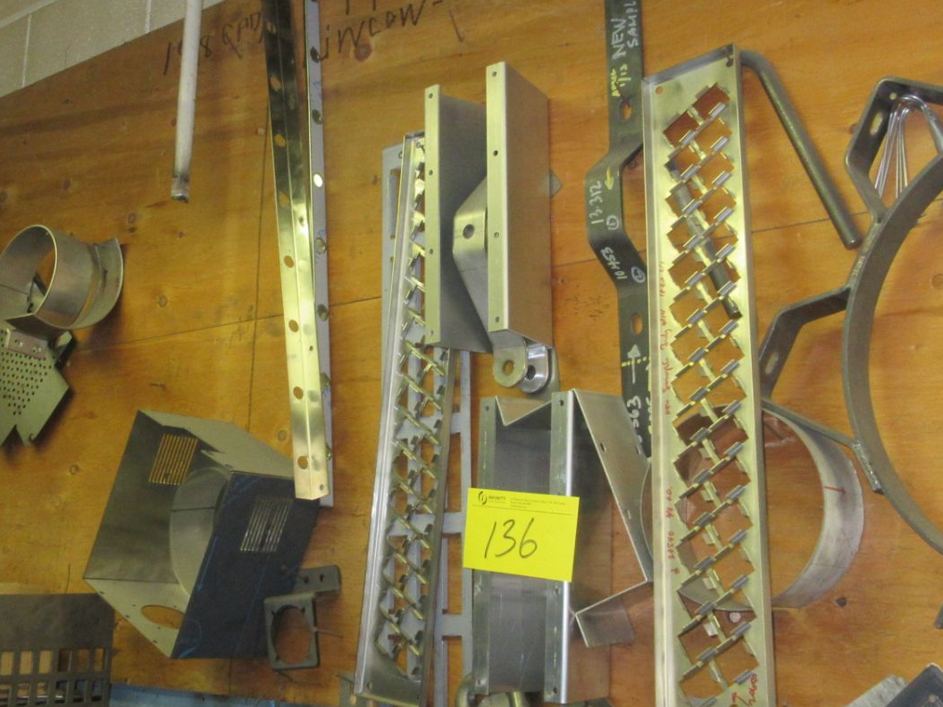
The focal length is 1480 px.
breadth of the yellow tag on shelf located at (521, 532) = 0.12 m
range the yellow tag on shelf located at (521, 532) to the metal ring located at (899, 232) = 0.50 m
